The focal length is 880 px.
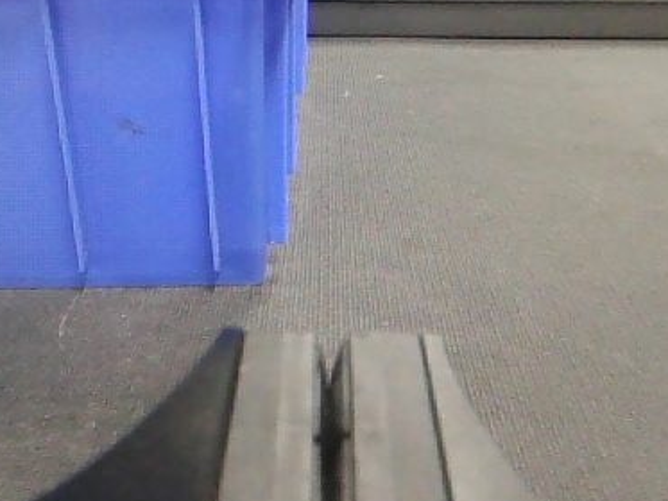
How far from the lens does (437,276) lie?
0.470 meters

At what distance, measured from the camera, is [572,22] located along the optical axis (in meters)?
1.033

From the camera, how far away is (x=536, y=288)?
459 mm

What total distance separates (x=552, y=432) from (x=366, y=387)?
265 millimetres

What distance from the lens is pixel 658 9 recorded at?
1026mm

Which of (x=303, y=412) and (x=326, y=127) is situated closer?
(x=303, y=412)

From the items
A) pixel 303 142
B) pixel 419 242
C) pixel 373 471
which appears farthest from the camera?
pixel 303 142

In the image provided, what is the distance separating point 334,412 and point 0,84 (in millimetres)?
342

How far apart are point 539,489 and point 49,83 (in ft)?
0.869

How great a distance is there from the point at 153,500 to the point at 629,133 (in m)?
0.680

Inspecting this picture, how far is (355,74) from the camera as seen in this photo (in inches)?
33.79

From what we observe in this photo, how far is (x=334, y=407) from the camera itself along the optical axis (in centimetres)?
9.9

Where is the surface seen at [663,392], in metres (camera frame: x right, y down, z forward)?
(0.136, 0.059, 0.377)

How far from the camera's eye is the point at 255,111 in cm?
40.0

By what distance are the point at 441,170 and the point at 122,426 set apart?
33.5 centimetres

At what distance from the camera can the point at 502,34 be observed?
103.6 centimetres

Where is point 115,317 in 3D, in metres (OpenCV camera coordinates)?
(-0.104, 0.032, 0.421)

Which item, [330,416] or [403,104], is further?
[403,104]

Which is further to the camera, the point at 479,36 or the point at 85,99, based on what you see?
the point at 479,36

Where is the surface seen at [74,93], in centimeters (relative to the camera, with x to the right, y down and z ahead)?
(-11.7, -7.1, 39.3)

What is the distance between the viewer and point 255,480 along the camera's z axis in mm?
84

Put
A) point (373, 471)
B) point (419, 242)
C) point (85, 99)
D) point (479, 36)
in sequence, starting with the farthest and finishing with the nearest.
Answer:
point (479, 36) > point (419, 242) > point (85, 99) > point (373, 471)

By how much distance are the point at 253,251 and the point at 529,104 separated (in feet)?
1.370
